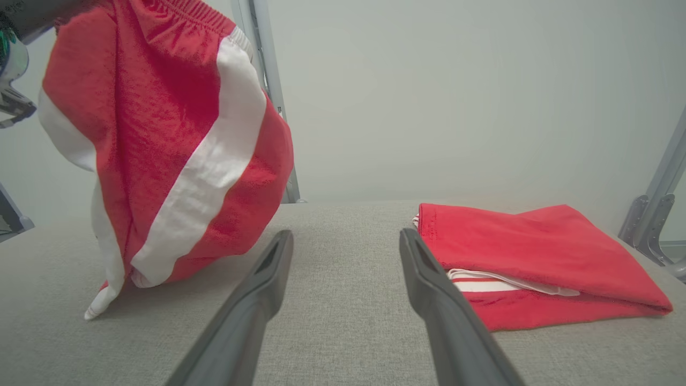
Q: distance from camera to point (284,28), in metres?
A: Roughly 0.585 m.
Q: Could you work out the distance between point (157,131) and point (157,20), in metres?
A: Roughly 0.072 m.
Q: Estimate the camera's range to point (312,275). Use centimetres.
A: Depth: 27.9 cm.
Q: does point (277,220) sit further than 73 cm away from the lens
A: no
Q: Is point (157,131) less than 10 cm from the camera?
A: no
